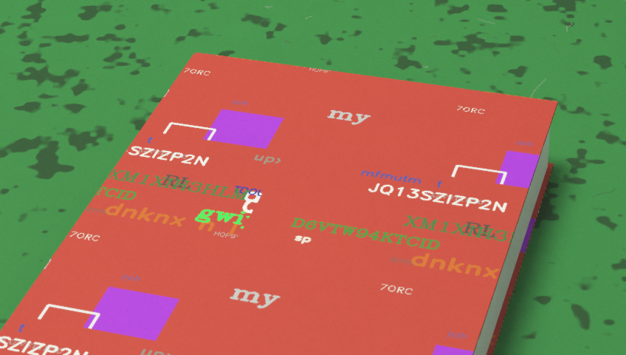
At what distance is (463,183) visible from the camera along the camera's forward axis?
0.462 metres

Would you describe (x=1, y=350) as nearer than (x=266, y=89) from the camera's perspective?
Yes

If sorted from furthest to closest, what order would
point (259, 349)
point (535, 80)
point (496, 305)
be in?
1. point (535, 80)
2. point (496, 305)
3. point (259, 349)

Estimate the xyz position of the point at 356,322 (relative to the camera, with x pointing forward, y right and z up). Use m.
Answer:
(0.414, 0.011, -0.037)

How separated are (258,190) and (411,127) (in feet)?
0.177

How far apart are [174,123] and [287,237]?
0.222ft

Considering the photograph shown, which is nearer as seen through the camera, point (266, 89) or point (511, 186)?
point (511, 186)

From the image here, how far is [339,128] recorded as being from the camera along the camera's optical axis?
487mm

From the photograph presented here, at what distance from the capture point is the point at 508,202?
0.454 meters

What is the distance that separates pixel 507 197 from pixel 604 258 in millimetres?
38

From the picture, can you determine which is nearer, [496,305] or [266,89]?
[496,305]

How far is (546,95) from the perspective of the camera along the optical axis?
1.779ft

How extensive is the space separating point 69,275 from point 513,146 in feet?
0.445

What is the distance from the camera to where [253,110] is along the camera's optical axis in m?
0.496

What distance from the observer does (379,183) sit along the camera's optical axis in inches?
18.23

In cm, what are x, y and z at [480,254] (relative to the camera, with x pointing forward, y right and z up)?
(43.5, 4.5, -2.0)

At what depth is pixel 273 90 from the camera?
505 millimetres

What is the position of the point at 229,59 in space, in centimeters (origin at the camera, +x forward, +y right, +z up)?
(52.1, -2.7, 3.8)

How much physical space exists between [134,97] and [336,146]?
9.9cm

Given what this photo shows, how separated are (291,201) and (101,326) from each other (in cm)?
7.1

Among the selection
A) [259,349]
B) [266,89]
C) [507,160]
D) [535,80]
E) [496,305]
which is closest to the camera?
[259,349]

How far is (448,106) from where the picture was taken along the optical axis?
495 mm

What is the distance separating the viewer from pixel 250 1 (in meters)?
0.600
